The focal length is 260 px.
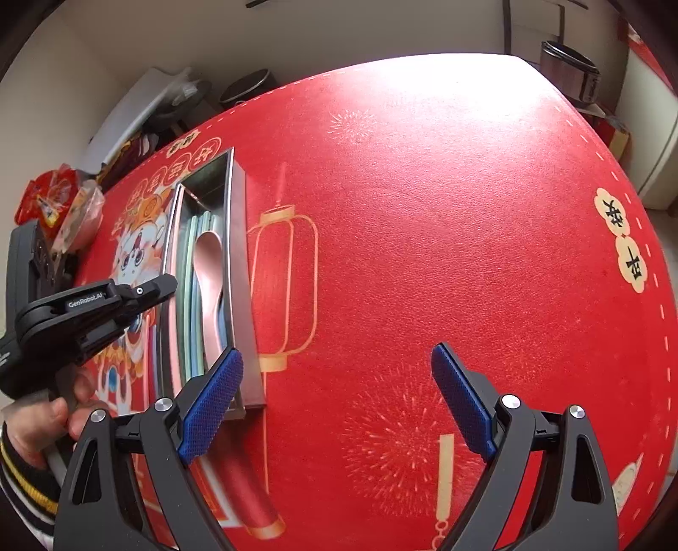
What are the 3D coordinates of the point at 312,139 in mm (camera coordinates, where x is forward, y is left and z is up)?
(281, 26, 170)

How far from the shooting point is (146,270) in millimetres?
301

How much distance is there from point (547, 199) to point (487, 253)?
0.303 ft

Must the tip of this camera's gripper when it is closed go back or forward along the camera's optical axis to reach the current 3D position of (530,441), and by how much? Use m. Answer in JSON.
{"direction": "back", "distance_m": 0.082}

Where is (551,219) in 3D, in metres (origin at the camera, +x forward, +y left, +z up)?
(0.162, -0.187, 0.053)

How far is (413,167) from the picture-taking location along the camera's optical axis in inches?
8.75

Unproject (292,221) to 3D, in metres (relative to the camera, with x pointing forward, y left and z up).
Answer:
(0.241, 0.039, 0.057)

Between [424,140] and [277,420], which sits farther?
[424,140]

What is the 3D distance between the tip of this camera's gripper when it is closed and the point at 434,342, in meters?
0.076

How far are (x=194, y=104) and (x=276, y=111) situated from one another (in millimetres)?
754

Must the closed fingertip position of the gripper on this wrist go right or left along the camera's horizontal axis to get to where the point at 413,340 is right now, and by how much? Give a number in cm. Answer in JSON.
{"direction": "right", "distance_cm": 5.3}

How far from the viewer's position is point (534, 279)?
6.08 inches

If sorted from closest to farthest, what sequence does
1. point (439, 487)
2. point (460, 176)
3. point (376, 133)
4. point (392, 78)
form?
point (439, 487) < point (460, 176) < point (376, 133) < point (392, 78)

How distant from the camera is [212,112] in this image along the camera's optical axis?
0.950 metres

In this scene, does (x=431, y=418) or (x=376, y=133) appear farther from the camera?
(x=376, y=133)

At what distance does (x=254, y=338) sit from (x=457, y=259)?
171 mm

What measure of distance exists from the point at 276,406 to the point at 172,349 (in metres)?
0.104

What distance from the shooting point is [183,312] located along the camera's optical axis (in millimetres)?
232

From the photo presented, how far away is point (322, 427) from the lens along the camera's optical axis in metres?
0.166

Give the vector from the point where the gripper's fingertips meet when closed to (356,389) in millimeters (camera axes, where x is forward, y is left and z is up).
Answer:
(41, -14, -38)

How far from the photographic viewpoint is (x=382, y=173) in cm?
23.0

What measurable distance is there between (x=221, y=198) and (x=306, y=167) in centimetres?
11.4

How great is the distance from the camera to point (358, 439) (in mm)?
156

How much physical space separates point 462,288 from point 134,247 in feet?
1.508

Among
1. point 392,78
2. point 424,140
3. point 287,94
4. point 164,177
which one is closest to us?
point 424,140

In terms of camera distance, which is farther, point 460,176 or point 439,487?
point 460,176

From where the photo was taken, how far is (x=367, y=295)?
0.193 metres
